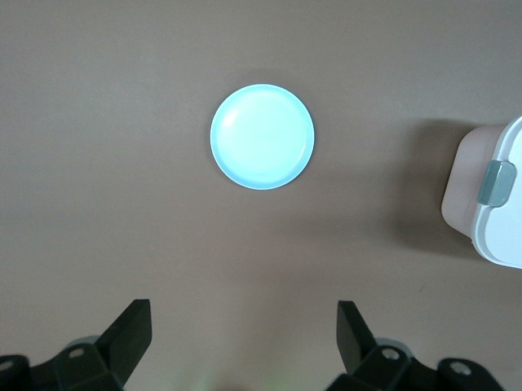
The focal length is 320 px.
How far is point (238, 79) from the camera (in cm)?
56.2
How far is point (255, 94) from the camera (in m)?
0.557
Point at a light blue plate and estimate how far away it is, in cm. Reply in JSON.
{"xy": [262, 129], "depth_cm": 57.4}
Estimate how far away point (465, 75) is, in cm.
56.6
